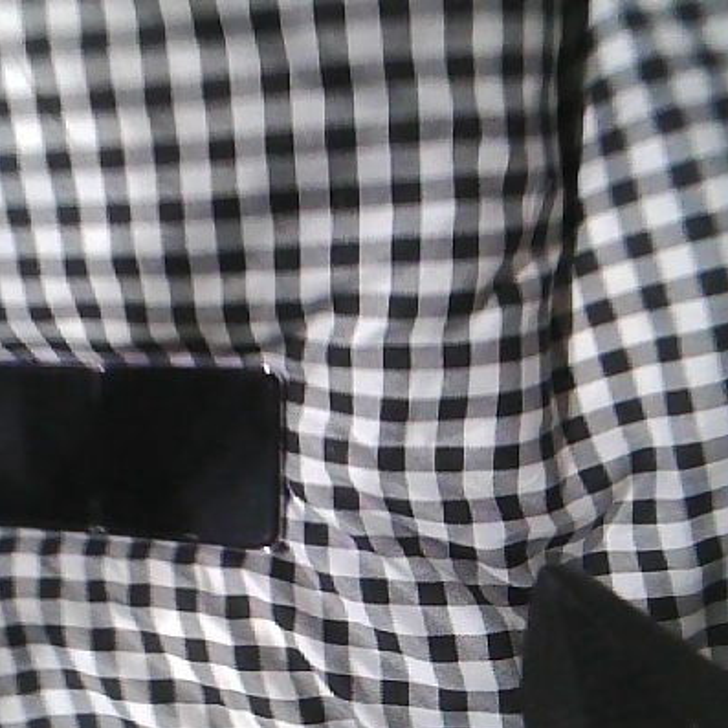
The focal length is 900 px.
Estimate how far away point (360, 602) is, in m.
0.355
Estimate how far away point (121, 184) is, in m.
0.340
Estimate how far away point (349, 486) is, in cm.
35.3
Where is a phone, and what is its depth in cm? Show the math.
Pixel: (105, 448)
Endpoints: (100, 530), (109, 369)
Span in the image = sqrt((109 - 100)^2 + (530 - 369)^2) = 161 px
Real span: about 6.9 cm
Distance from the camera = focal length * real span / span in the image = 900 * 6.9 / 161 = 38.6 cm
